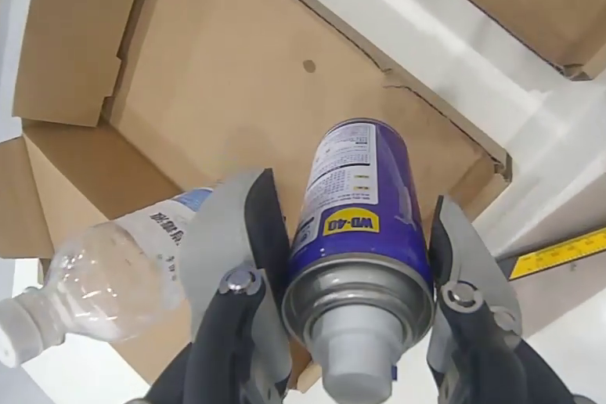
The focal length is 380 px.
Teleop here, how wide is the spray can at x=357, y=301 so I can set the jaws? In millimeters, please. 41
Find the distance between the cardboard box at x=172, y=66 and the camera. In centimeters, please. 30.1
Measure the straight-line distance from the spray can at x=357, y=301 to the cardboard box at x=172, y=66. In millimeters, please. 286
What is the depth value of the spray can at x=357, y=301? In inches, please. 3.9
